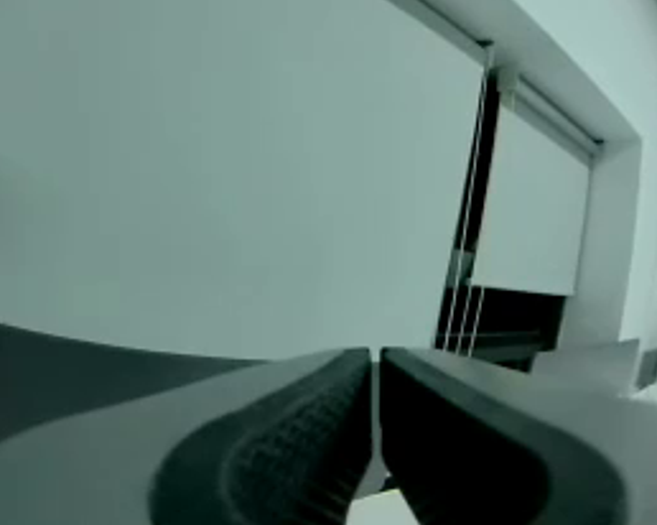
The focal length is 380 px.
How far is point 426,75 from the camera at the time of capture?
0.743m

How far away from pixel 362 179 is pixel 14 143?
569 mm

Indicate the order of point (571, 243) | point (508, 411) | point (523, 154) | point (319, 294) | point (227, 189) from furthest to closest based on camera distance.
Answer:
point (571, 243) > point (523, 154) > point (319, 294) > point (227, 189) > point (508, 411)

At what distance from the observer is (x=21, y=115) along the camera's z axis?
425mm

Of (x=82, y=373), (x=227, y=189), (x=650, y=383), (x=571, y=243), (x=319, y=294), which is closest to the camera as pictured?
(x=82, y=373)

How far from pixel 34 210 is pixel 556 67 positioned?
3.954 feet

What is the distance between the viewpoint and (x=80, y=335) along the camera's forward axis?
1.734 ft

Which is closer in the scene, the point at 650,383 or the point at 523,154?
the point at 523,154

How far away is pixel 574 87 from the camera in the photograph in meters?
0.935

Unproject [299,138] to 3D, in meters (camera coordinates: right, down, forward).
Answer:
(-0.053, -0.208, 0.630)

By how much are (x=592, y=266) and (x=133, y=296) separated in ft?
4.849

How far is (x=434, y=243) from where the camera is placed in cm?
83.8

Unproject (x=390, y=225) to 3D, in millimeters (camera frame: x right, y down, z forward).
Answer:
(125, -72, 765)

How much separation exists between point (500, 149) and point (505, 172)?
7.0cm

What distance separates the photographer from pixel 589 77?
86.5 centimetres

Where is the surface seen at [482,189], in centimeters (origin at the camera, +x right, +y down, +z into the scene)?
(41.8, -18.4, 97.5)

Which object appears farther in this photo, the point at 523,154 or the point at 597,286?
the point at 597,286

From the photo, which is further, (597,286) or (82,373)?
(597,286)

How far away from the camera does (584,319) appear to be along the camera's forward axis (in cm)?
130.6

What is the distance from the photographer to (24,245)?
468 mm

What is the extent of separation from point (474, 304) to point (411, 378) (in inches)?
39.99

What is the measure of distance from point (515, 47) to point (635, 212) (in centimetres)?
86.3

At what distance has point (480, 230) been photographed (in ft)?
3.234
